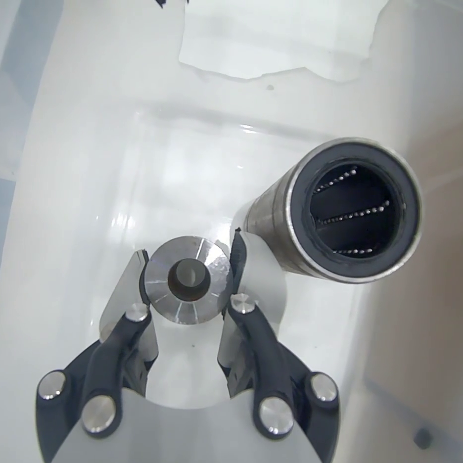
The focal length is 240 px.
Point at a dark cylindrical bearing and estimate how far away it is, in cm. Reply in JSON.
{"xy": [343, 216], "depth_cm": 10.5}
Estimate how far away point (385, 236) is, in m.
0.083
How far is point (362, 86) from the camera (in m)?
0.150
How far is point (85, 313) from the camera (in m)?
0.147
